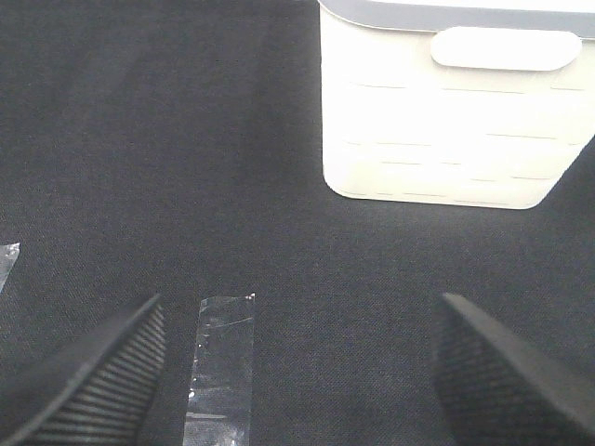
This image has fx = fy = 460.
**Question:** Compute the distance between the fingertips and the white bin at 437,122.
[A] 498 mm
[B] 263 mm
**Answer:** B

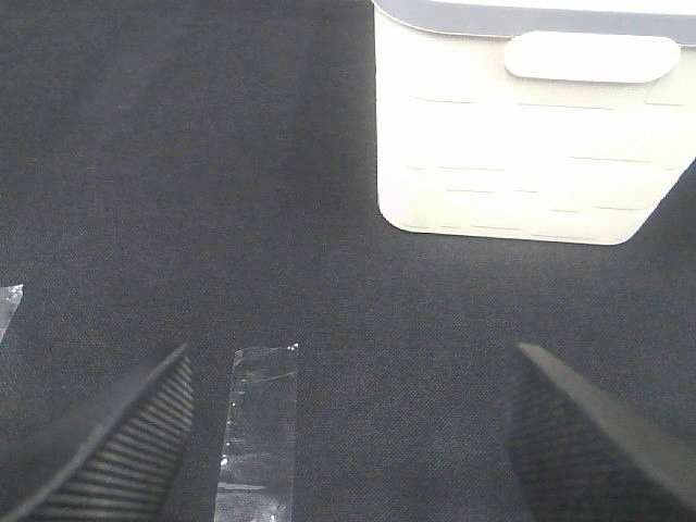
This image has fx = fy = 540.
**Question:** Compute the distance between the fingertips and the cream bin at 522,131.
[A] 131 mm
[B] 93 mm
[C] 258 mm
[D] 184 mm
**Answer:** C

